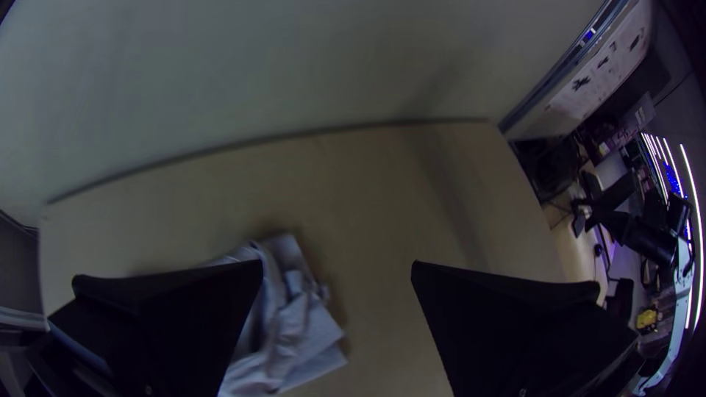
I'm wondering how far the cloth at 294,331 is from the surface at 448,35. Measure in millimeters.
Around 520 millimeters.

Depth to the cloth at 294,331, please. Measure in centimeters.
Around 30.6 centimeters.

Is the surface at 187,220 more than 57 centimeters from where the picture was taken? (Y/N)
N.

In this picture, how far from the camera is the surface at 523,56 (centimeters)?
Around 41.7 centimeters.

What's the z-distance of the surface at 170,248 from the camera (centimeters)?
Around 30.4 centimeters.

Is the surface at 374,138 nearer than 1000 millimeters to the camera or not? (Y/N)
Y.

